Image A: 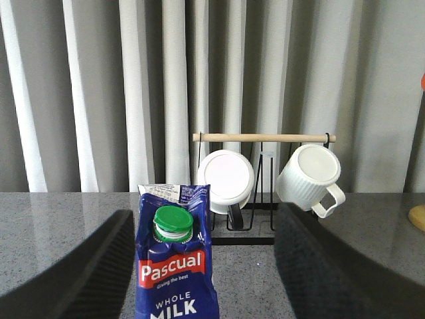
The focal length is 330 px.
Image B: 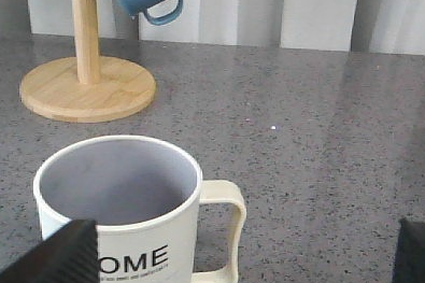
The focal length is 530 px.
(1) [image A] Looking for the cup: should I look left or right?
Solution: right
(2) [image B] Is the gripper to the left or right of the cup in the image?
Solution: right
